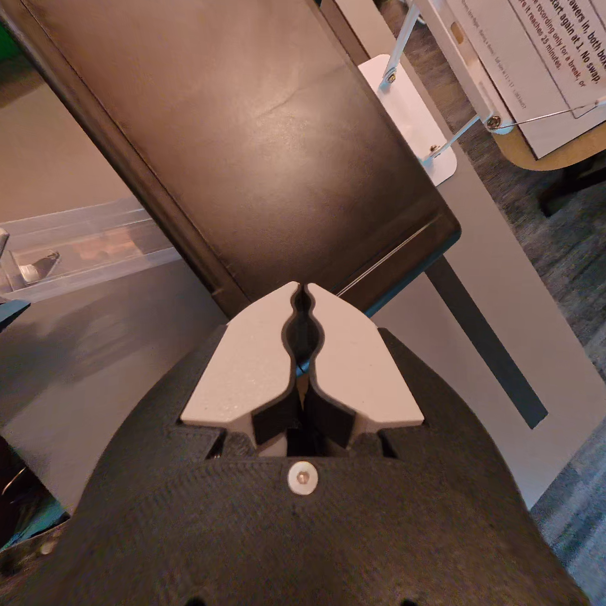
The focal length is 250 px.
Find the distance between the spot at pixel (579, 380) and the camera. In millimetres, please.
Approx. 470 millimetres
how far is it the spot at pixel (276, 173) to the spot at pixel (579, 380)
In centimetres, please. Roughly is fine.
Approx. 66 centimetres
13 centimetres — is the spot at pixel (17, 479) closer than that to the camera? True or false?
False
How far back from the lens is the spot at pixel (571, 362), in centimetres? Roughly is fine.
Approx. 47 centimetres
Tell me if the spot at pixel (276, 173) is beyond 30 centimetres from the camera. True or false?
False
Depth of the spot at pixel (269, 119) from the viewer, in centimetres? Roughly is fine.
Approx. 15 centimetres
